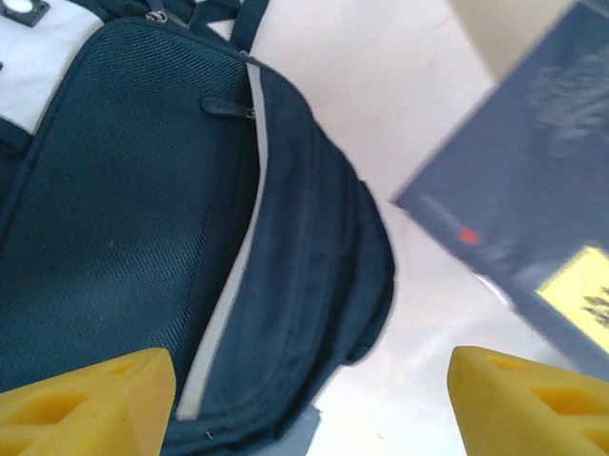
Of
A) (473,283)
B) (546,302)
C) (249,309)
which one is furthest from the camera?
(473,283)

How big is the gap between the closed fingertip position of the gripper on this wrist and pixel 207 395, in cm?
12.9

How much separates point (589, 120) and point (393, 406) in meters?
0.284

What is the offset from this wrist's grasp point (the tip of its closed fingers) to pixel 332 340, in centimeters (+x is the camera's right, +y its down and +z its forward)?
(1.7, 4.2, 15.7)

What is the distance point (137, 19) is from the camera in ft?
0.770

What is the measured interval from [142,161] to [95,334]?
0.096 m

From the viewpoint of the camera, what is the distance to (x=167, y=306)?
202 millimetres

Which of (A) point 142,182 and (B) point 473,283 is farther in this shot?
(B) point 473,283

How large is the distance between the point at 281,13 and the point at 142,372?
426mm

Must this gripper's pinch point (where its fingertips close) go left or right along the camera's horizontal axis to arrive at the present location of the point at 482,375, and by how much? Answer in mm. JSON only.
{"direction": "right", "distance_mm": 35}

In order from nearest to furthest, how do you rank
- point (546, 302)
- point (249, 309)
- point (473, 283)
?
point (546, 302) < point (249, 309) < point (473, 283)

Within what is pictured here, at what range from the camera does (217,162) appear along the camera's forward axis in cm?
23.6

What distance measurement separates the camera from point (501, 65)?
587 mm

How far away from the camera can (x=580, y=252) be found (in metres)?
0.166

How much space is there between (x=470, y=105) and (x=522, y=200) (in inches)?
15.48

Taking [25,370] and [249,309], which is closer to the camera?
[25,370]

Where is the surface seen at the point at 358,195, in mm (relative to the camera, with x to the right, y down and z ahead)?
(41, -24, 293)

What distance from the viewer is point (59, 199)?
0.613ft

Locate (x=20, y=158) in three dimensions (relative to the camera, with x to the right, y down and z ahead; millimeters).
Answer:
(-141, -34, 184)

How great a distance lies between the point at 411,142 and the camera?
0.444 meters

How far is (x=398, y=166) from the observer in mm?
425

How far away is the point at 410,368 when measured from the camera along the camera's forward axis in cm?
36.4

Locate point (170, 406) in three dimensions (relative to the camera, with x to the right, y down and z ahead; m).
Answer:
(-0.034, 0.046, 0.094)

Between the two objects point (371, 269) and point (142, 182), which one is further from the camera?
point (371, 269)

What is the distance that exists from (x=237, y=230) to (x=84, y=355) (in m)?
0.103

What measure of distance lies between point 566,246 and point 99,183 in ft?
0.763

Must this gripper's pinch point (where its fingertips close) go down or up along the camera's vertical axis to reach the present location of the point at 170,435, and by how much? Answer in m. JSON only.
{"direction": "down", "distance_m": 0.073}
